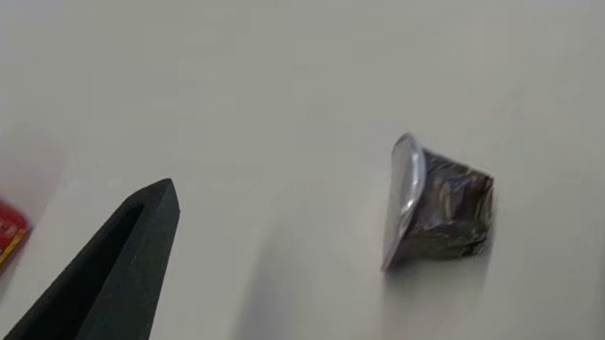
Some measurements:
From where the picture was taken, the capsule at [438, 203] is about 14.4 centimetres away.
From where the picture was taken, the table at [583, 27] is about 17.7 centimetres away.
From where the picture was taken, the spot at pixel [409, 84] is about 18.5 centimetres away.
